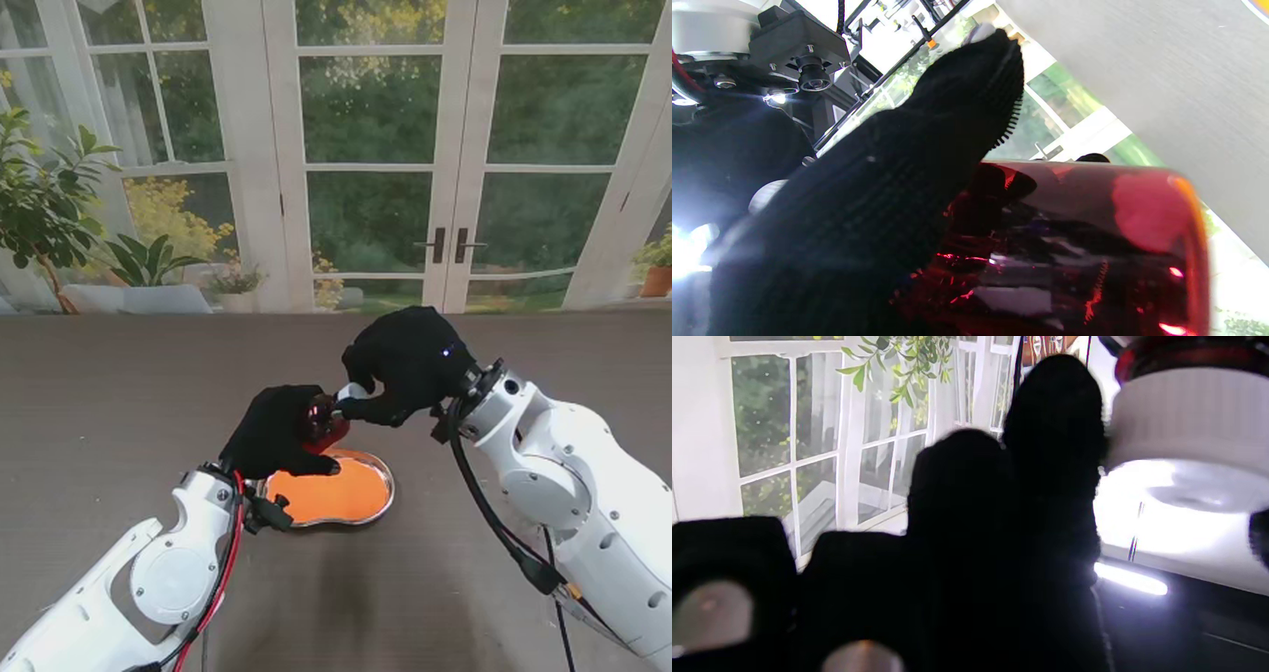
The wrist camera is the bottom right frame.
**Please tell me whether pixel (1192, 557) or pixel (1249, 450) is farther from the camera.**
pixel (1192, 557)

**Can you see whether pixel (1104, 432) or pixel (921, 394) is farther from the camera?**
pixel (921, 394)

**How far off is pixel (1153, 470) from whoever took this picture, in cm?**
around 10.6 centimeters

**Please report the distance between the lens and the white ribbed cap near (1202, 436). Use cm.**
around 9.8 centimeters

**Report the depth value at pixel (739, 485). Use cm.**
around 51.4 centimeters

